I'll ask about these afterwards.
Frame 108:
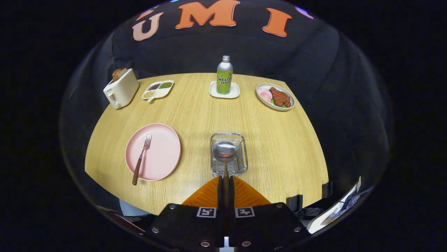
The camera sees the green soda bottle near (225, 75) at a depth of 375 mm.
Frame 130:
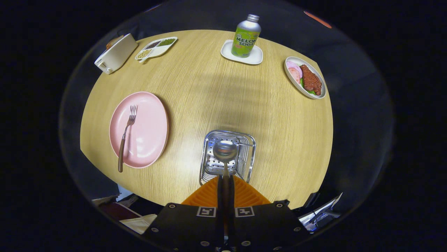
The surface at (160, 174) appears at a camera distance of 237 mm.
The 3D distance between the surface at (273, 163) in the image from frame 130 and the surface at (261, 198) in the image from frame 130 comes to 209 mm.
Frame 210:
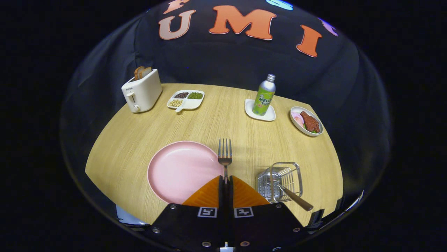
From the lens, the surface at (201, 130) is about 380 mm away.
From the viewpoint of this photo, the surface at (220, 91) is 569 mm away.
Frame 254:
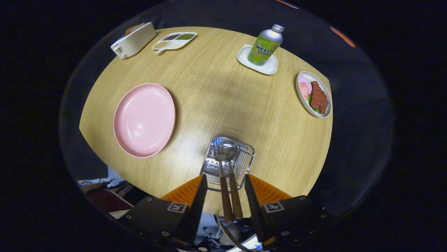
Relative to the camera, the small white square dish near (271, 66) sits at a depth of 303 mm.
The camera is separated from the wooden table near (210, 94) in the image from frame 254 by 280 mm.
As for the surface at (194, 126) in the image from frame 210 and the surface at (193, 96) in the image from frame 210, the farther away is the surface at (193, 96) in the image from frame 210.
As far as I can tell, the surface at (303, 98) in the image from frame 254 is 279 mm from the camera.
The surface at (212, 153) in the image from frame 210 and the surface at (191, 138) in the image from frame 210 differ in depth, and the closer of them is the surface at (212, 153) in the image from frame 210.
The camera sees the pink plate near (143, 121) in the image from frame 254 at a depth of 248 mm.
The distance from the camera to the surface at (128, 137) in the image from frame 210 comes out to 318 mm.
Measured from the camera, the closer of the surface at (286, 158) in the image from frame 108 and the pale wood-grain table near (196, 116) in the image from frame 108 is the surface at (286, 158) in the image from frame 108.
